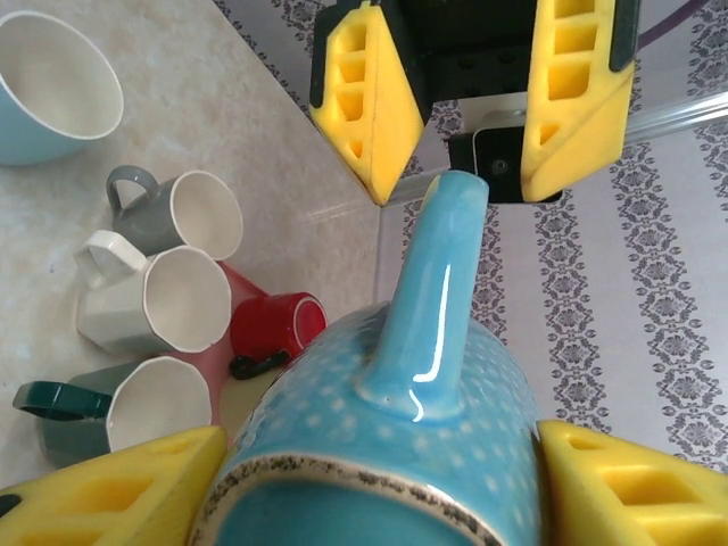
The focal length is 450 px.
To push the grey-handled mug @ (188, 211) off the nearer of the photo's left and right edges, which side of it do I poke, left or right?
A: right B: left
A

To hold on to the dark green mug @ (125, 404) with a single half-width crop, which side should I cut away, right or left?
A: left B: right
B

After a quarter turn clockwise of the image, which of the grey-handled mug @ (188, 211) or the dark green mug @ (125, 404) lies closer to the left edge?
A: the grey-handled mug B: the dark green mug
B

Suppose the image is cut in two down the middle and only the right piece is saved. Is the dark green mug @ (125, 404) in the saved piece?
A: no B: yes
A

